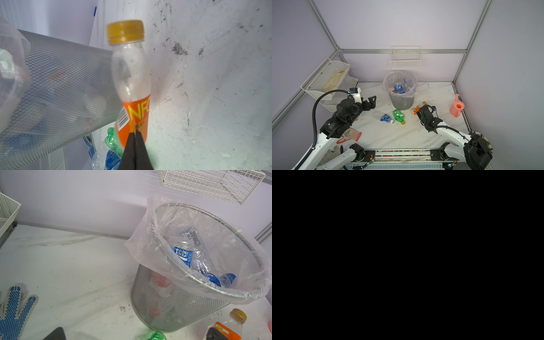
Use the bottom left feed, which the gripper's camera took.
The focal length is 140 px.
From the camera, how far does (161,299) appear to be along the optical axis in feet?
1.06

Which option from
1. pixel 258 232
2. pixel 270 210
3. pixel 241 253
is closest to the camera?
pixel 241 253

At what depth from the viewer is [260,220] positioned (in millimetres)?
694

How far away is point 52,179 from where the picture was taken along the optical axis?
1.606ft

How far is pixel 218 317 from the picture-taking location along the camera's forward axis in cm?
52.2

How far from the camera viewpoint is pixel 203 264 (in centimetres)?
40.3

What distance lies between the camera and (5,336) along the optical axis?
0.33m

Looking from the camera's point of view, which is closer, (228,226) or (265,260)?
(265,260)

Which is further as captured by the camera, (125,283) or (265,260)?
(125,283)

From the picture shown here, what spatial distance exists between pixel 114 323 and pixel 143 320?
86 millimetres

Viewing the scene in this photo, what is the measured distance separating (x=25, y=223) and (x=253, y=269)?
78.9 cm

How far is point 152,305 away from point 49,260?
15.04 inches

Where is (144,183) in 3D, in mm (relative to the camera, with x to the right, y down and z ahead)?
(31, -247, 524)

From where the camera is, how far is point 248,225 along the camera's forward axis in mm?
709

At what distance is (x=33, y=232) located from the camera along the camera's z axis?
0.55m

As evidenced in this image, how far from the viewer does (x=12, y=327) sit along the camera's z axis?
1.133 ft

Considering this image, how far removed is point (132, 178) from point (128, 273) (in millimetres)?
326

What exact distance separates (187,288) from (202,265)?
202 millimetres

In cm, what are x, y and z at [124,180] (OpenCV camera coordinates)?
(-4.2, -25.2, 50.9)

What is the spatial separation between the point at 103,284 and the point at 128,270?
0.11m

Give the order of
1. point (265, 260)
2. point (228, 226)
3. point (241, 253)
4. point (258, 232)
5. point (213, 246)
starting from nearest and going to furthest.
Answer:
point (265, 260)
point (241, 253)
point (228, 226)
point (213, 246)
point (258, 232)

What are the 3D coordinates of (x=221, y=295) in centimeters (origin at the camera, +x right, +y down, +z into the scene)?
(13.2, 5.9, 21.6)

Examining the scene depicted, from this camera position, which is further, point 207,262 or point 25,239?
point 25,239
